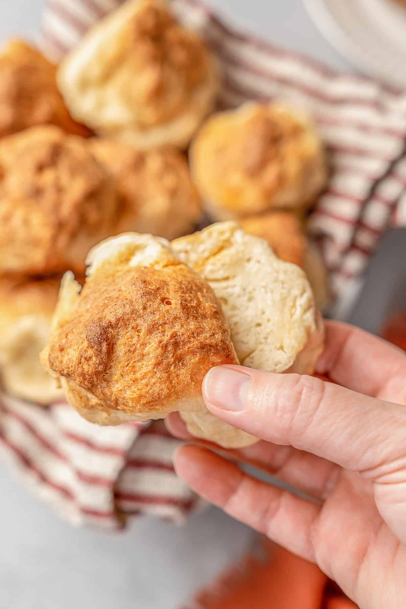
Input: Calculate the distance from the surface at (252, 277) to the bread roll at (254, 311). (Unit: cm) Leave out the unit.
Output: 1.0
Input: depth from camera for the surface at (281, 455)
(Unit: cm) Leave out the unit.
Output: 29.9
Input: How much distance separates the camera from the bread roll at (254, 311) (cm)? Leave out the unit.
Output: 23.2
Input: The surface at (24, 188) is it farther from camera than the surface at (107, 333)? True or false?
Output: true
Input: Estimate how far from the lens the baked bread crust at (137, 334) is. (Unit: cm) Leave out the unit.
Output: 21.2
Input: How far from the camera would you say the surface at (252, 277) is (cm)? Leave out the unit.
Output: 23.6
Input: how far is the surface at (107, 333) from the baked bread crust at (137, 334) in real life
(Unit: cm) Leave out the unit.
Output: 0.8
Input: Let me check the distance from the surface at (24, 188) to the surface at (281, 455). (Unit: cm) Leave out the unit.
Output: 13.8
